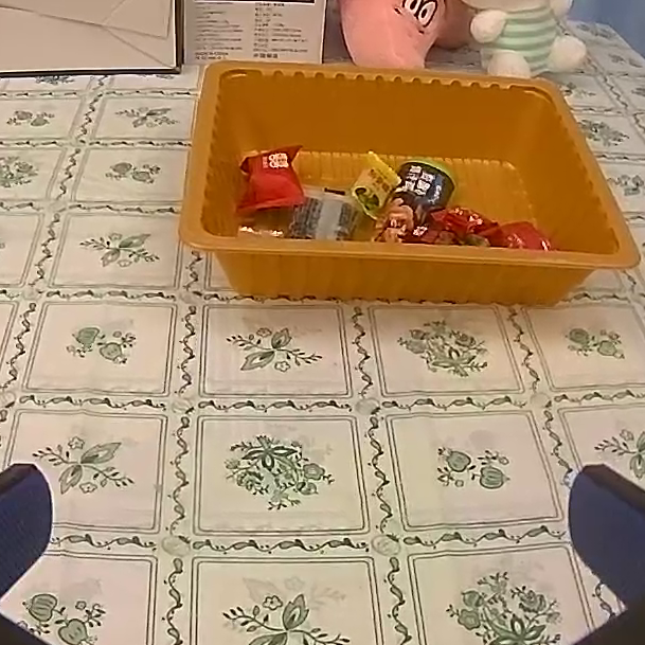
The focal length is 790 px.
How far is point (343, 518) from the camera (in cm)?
36.9
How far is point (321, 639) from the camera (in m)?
0.319
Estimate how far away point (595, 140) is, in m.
0.659
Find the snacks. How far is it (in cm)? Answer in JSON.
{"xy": [371, 201], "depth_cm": 52.7}
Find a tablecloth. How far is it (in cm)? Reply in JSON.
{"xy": [269, 469], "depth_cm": 38.7}
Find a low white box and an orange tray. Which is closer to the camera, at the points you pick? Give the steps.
Low white box: pixel (36, 3), depth ≈ 64.0 cm
Orange tray: pixel (592, 189), depth ≈ 48.8 cm
Comparison: 48.8 < 64.0
Closer: orange tray
